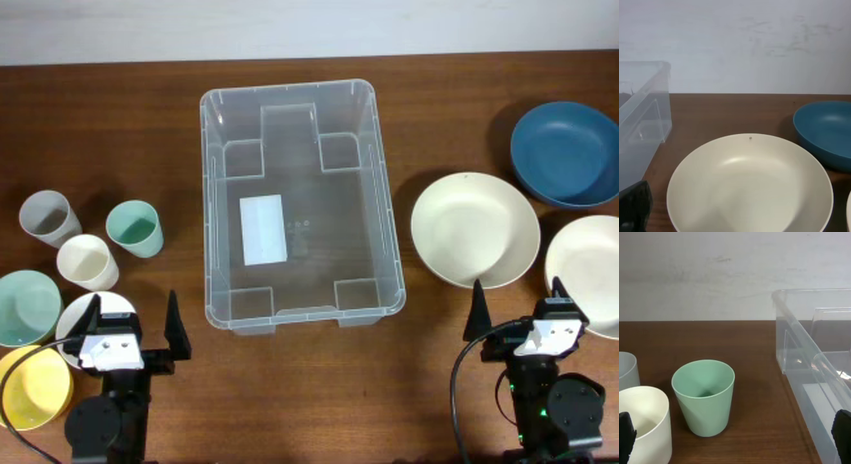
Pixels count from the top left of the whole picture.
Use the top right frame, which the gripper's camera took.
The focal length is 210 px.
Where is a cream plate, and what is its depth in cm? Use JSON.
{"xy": [750, 183], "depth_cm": 32.2}
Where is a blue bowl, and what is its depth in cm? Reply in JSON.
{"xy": [850, 135], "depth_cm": 44.1}
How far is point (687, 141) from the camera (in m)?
0.416
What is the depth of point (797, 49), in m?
0.557
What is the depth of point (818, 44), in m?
0.549
